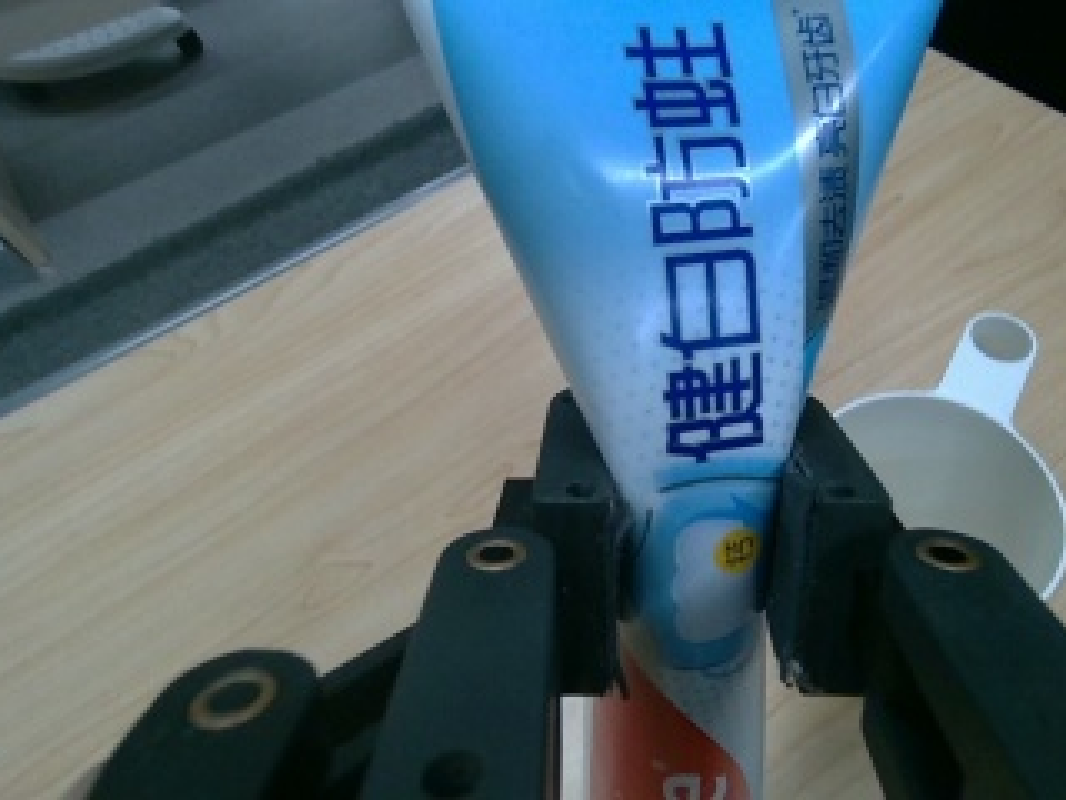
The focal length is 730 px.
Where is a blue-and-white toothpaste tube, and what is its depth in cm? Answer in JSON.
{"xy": [677, 125], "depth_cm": 7.3}
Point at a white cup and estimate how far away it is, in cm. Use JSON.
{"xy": [961, 471], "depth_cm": 23.6}
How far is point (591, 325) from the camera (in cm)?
7.8
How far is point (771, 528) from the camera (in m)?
0.087
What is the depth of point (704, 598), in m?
0.087
